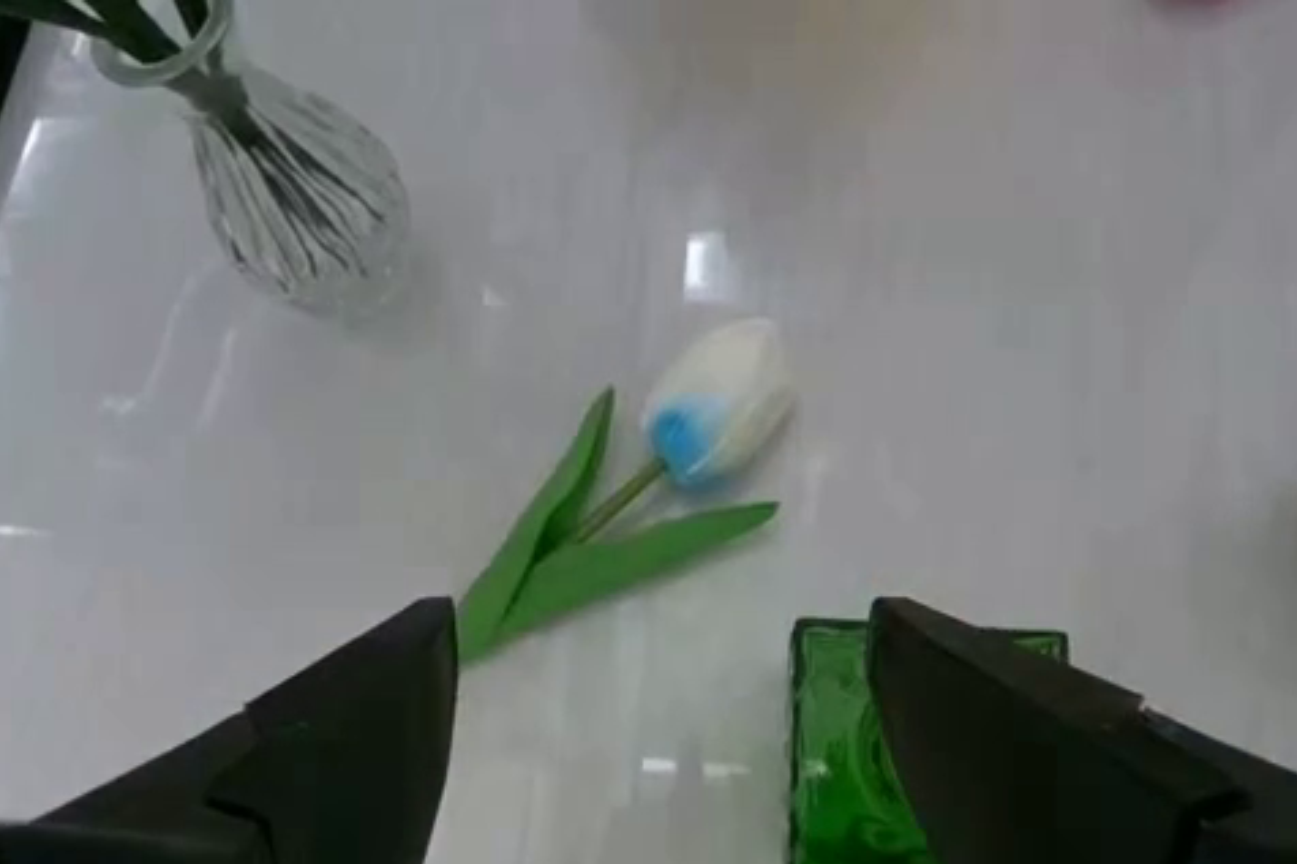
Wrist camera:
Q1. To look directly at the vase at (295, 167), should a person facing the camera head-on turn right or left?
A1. Right.

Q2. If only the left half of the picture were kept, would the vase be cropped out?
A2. No.

